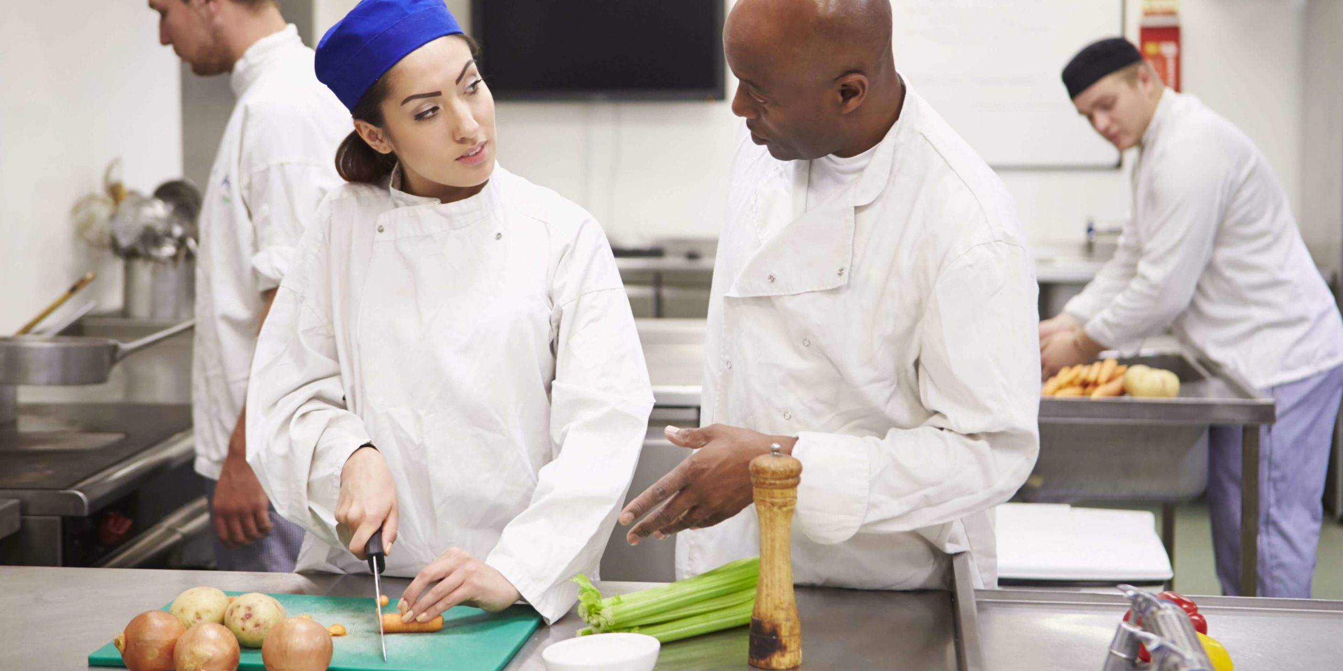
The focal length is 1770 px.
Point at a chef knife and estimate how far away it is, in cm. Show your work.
Pixel: (377, 585)
Edge pixels: (373, 532), (383, 660)
Apparent size = sqrt((383 - 373)**2 + (660 - 532)**2) = 128 px
Actual size ~ 19.3 cm
Depth = focal length * actual size / apparent size = 1770 * 19.3 / 128 = 266.9 cm
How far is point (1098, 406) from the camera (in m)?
4.06
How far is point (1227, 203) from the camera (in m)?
4.58
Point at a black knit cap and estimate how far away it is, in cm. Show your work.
Pixel: (1099, 63)
Edge pixels: (1064, 82), (1132, 44)
Apparent size = sqrt((1132 - 1064)**2 + (82 - 44)**2) = 78 px
Actual size ~ 20.9 cm
Depth = focal length * actual size / apparent size = 1770 * 20.9 / 78 = 474.3 cm
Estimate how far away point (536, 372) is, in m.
2.82
